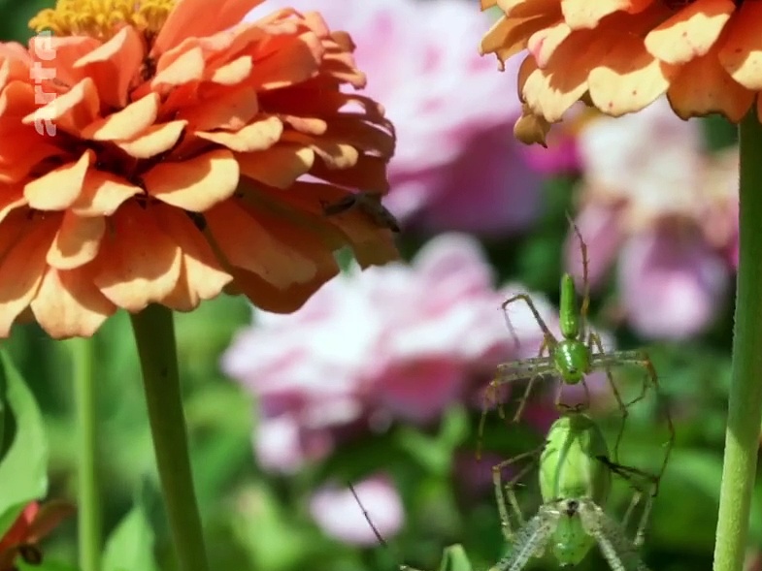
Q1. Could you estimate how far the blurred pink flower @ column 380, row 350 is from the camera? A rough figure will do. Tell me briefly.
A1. Roughly 475 mm from the viewpoint.

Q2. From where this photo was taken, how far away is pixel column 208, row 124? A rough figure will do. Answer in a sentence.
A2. Its depth is about 296 mm.

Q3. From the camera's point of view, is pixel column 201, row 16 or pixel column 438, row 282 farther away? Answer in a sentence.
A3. It would be pixel column 438, row 282.

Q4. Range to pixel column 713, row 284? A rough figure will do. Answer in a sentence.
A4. It's 543 mm away.

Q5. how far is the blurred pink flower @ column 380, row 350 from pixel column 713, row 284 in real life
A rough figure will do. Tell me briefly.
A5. Close to 94 mm.

